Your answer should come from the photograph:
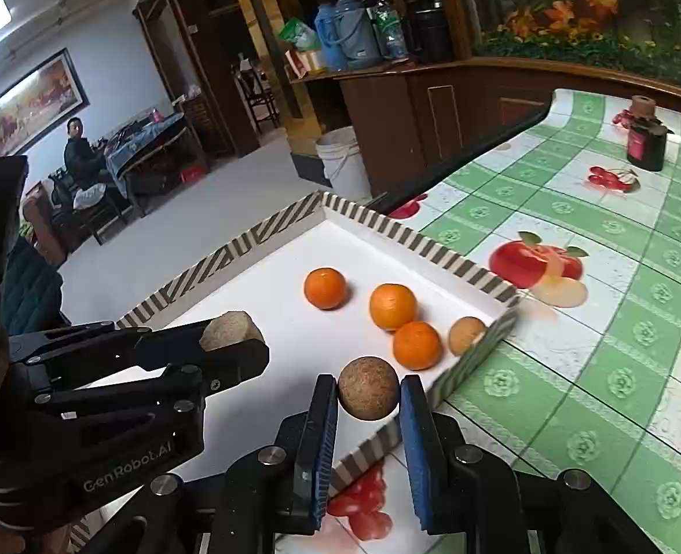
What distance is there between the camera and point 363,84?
1.431 m

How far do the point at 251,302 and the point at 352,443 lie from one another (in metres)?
0.160

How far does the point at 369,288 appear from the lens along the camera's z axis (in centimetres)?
28.5

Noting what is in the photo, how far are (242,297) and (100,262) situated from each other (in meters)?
3.298

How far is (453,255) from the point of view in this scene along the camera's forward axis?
0.796ft

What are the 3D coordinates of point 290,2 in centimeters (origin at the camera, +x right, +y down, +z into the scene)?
(-30.5, -156.1, 158.0)

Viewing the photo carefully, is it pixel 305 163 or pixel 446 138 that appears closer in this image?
pixel 446 138

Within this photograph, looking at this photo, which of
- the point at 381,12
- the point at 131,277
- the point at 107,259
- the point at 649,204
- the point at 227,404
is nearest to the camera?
the point at 227,404

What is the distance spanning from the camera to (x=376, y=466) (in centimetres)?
18.3

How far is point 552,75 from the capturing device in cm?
93.0

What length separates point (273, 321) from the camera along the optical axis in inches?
11.15

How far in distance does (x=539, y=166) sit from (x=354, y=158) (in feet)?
5.196

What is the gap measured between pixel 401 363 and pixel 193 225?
2.649 meters

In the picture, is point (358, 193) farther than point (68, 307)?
No

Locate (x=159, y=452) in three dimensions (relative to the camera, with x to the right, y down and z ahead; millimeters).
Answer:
(-56, 52, 88)

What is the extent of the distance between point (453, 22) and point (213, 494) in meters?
1.510

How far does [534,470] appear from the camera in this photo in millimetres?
151

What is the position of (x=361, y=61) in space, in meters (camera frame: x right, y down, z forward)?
(0.078, -0.961, 1.386)

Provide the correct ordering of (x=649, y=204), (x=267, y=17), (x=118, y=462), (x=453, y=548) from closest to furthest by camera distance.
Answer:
(x=118, y=462)
(x=453, y=548)
(x=649, y=204)
(x=267, y=17)

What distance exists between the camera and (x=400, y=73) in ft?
4.095

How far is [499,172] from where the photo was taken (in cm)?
38.9

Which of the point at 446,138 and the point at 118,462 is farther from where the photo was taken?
the point at 446,138

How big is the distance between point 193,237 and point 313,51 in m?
1.490
